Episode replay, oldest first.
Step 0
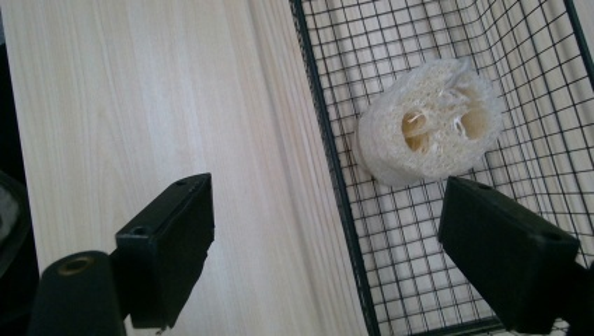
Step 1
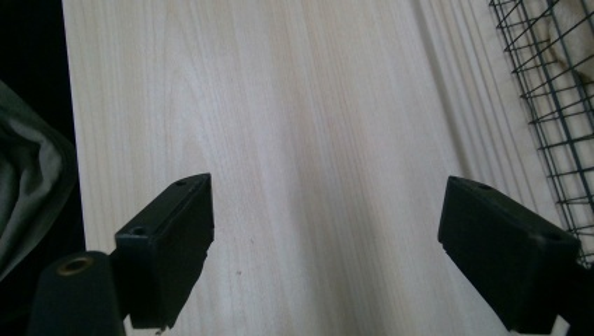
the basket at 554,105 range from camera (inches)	6.0
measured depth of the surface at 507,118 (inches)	6.1
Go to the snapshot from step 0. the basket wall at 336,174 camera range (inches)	6.3
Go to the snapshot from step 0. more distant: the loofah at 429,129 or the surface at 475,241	loofah at 429,129
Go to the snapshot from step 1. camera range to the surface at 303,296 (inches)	6.1
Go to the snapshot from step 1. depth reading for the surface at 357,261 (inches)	6.1
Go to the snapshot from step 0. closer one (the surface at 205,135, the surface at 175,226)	surface at 175,226
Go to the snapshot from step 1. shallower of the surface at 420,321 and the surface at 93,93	surface at 420,321
